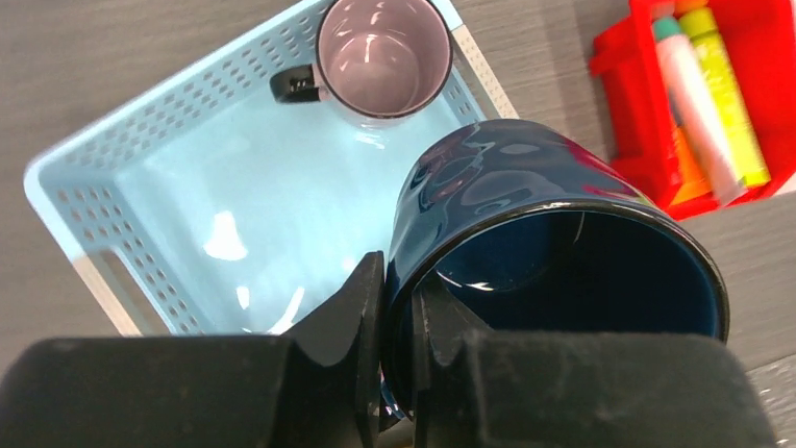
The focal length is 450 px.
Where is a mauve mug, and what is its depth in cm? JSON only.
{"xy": [378, 70], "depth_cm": 31.2}
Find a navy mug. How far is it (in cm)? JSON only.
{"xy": [547, 244], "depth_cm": 17.6}
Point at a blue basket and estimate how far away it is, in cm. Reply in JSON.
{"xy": [222, 184], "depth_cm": 36.8}
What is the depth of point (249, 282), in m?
0.373
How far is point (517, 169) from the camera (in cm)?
11.5
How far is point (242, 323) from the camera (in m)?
0.374
